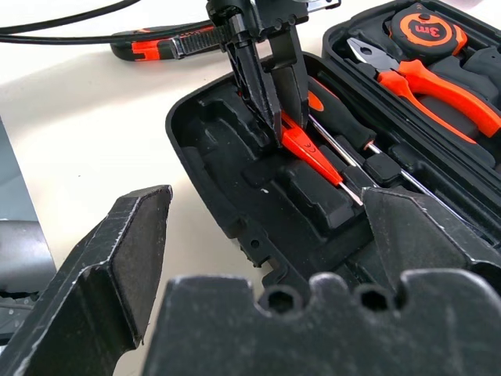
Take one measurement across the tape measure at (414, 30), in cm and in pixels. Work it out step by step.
Actual size ≈ 6.2 cm
Opposite edges: (393, 18), (454, 54)
Apparent size = sqrt((454 - 393)^2 + (54 - 18)^2) = 71 px
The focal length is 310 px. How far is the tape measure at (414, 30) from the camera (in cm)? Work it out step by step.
Distance from the camera = focal length * actual size / apparent size = 310 * 6.2 / 71 = 27.1 cm
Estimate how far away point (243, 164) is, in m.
0.217
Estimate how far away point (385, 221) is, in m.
0.089
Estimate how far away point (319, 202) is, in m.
0.189
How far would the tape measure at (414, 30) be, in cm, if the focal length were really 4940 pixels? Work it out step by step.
Distance from the camera = focal length * actual size / apparent size = 4940 * 6.2 / 71 = 431.4 cm
